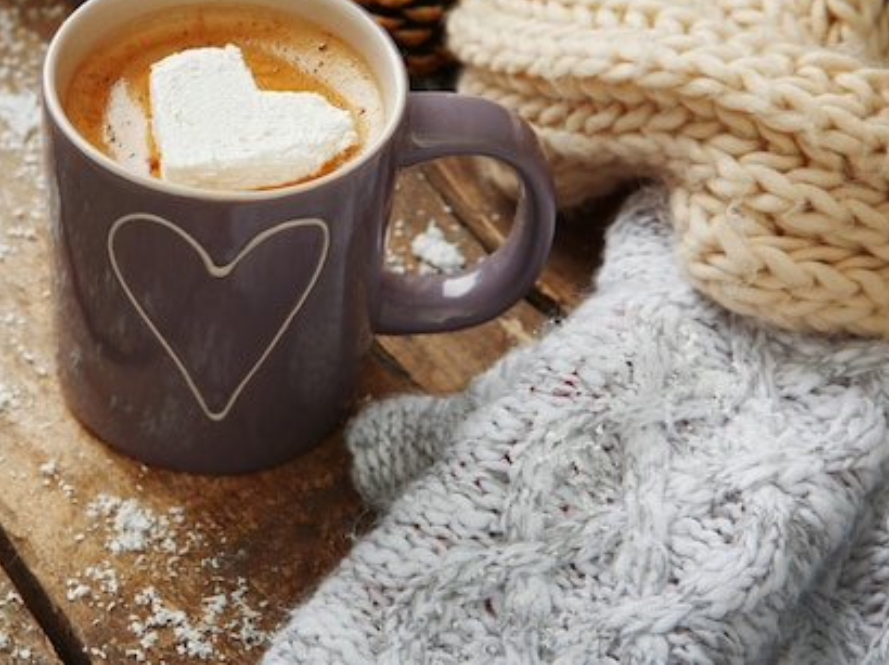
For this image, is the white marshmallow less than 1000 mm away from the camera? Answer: Yes
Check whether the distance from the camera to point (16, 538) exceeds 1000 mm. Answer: No
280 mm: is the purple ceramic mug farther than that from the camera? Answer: Yes
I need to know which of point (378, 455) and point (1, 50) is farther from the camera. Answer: Point (1, 50)
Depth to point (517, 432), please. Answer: 565 mm
